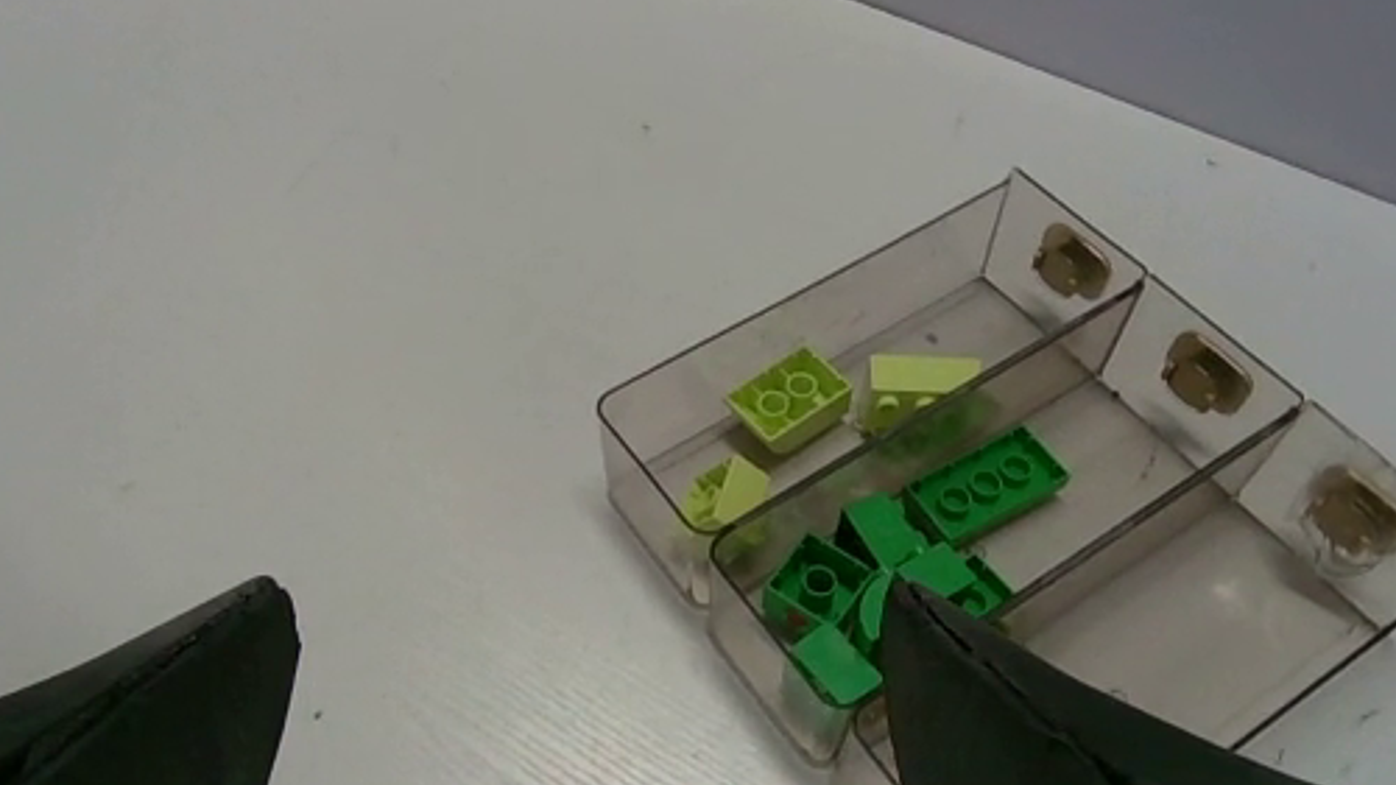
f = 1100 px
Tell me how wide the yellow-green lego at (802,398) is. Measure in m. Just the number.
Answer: 0.046
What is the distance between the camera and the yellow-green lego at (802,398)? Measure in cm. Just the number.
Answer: 47.4
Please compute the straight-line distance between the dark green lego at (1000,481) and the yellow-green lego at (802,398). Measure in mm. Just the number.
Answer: 90
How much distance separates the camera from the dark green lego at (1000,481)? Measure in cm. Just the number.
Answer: 45.7
